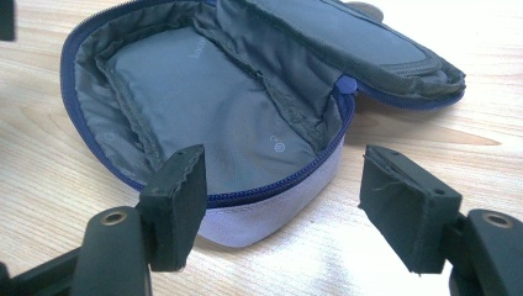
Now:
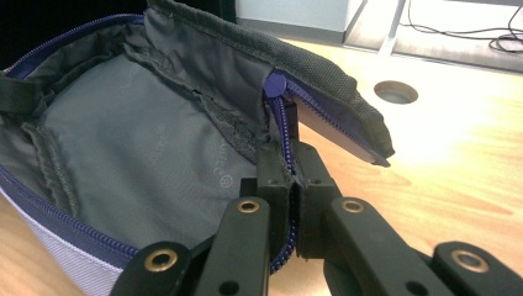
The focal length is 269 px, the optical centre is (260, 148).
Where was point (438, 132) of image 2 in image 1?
hidden
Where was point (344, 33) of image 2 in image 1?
out of view
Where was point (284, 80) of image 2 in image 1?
moved
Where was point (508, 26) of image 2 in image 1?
out of view
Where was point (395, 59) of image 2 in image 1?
out of view
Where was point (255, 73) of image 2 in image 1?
moved
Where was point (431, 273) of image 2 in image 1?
on the gripper
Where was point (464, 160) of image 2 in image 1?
hidden
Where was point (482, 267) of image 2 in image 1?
on the gripper
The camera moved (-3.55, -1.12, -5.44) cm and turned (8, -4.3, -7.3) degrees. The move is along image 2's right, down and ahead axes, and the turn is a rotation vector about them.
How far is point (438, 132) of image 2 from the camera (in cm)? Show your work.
Same point in image 1: hidden, so can't triangulate
Estimated depth ≈ 26.9 cm
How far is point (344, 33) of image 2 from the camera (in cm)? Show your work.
Same point in image 1: out of view, so can't triangulate
Estimated depth ≈ 155.3 cm
